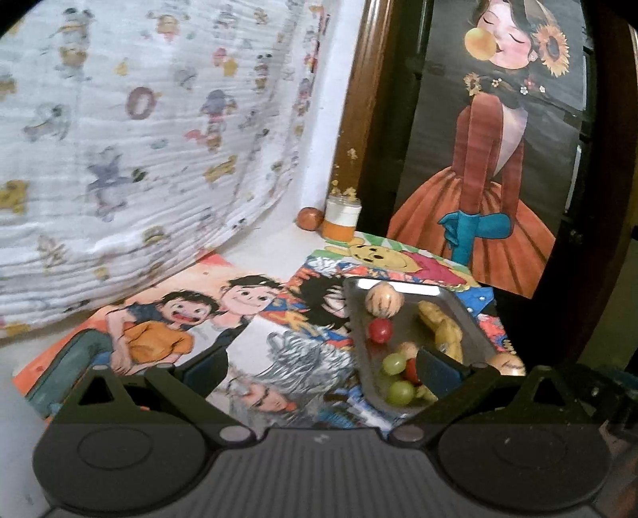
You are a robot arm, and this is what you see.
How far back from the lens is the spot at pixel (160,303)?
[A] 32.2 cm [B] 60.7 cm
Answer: A
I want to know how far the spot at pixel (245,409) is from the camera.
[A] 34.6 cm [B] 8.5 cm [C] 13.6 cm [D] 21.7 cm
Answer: D
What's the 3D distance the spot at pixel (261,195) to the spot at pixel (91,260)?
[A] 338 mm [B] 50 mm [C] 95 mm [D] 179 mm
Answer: A
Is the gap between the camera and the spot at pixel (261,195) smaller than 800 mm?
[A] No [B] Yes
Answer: B
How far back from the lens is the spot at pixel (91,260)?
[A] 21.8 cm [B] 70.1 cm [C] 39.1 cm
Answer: A
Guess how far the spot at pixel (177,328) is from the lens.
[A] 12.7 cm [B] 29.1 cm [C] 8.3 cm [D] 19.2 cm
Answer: B
